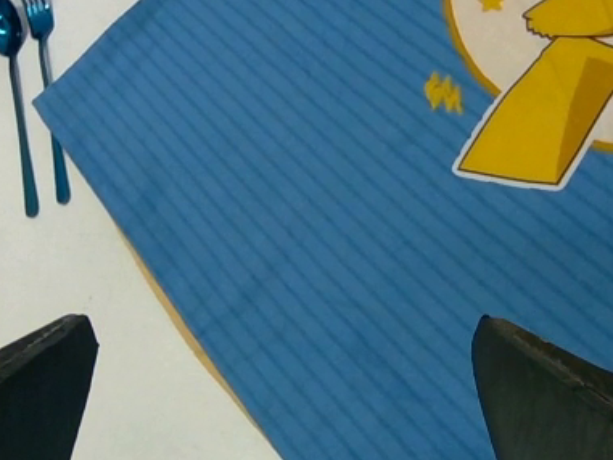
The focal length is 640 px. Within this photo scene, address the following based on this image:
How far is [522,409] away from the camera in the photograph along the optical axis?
0.119m

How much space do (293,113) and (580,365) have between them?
33.0 centimetres

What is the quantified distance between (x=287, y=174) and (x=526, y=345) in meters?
0.297

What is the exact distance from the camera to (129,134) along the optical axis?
1.497 feet

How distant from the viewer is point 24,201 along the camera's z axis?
481 mm

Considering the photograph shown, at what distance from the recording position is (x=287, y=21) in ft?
1.436

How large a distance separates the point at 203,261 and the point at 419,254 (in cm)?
13.8

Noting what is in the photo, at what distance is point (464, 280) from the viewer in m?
0.351

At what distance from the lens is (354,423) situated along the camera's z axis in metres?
0.345

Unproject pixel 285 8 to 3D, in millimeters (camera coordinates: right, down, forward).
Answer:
(-15, -153, 441)

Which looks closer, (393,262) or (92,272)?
(393,262)

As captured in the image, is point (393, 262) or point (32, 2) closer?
point (393, 262)

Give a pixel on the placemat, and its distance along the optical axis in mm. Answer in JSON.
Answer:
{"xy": [414, 259], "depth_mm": 363}

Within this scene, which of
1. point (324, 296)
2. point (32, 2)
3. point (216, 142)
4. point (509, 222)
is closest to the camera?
point (509, 222)

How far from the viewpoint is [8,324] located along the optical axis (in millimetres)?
456

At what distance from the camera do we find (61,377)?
0.415 feet

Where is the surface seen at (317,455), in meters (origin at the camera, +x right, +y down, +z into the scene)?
(0.006, 0.124, 0.345)
